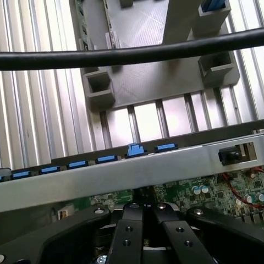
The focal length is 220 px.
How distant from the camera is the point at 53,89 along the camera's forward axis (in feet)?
1.01

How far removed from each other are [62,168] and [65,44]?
0.759 ft

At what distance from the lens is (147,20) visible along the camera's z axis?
11.93 inches

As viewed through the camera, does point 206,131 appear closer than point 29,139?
Yes

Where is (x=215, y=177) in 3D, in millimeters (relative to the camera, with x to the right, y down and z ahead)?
(102, 55, 264)

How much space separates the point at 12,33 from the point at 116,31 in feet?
0.53

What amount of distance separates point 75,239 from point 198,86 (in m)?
0.26

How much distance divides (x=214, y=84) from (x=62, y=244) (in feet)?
0.89

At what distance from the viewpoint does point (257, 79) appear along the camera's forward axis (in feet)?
0.97

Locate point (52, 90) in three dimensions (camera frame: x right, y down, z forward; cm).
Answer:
(-11.5, -6.0, 30.7)

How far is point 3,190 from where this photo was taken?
123 mm

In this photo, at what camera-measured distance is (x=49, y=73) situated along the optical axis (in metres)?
0.31

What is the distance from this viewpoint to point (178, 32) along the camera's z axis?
0.26 meters

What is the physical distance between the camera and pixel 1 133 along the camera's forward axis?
30.3 centimetres

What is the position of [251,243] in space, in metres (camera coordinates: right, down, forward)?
(0.046, 0.043, 0.083)

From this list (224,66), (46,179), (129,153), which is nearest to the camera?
(46,179)

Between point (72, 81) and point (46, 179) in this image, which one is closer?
point (46, 179)

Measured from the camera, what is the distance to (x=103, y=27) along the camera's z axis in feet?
0.98

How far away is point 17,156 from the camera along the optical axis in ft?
0.98

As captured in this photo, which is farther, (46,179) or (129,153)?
(129,153)

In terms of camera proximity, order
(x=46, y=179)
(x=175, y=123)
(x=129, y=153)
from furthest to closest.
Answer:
(x=175, y=123) → (x=129, y=153) → (x=46, y=179)

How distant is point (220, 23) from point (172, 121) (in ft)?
0.46

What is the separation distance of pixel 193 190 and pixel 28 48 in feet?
1.00
